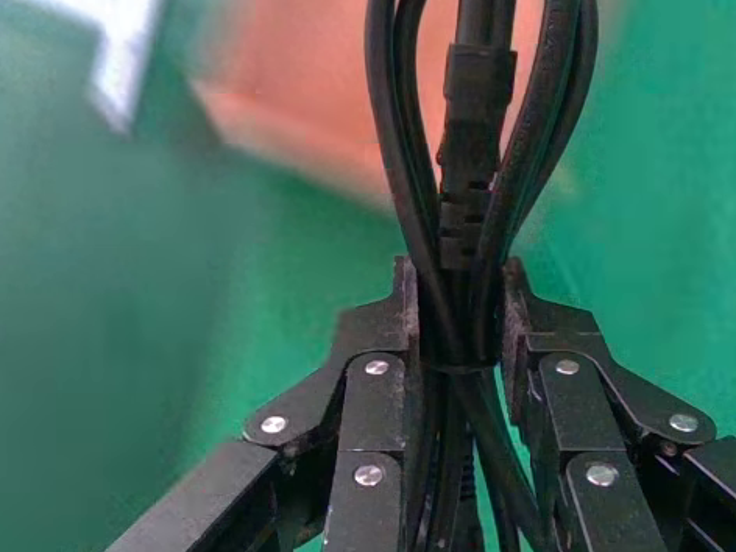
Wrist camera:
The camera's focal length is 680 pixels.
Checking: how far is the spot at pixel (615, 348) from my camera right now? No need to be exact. 30 cm.
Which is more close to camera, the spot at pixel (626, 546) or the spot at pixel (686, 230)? The spot at pixel (626, 546).
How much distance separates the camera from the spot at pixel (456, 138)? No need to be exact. 14 cm.
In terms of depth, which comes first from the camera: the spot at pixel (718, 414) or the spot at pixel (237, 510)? The spot at pixel (237, 510).
